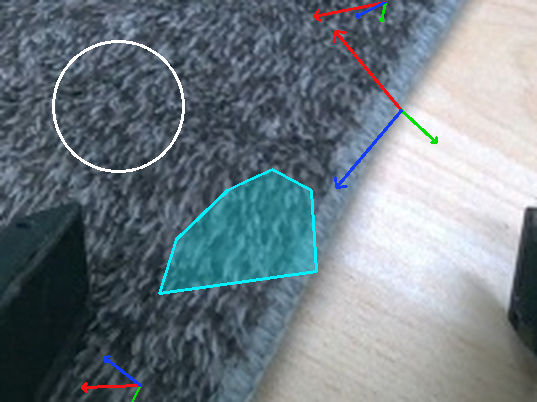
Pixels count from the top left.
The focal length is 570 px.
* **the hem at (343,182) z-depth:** 101 millimeters
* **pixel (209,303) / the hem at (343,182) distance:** 32 millimeters
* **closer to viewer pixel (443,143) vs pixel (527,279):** pixel (527,279)
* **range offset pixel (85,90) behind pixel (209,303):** 24 millimeters
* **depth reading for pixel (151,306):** 87 millimeters
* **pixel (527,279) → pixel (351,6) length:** 70 millimeters
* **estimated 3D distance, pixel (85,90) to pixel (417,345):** 79 millimeters
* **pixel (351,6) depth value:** 125 millimeters
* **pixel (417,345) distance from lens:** 102 millimeters
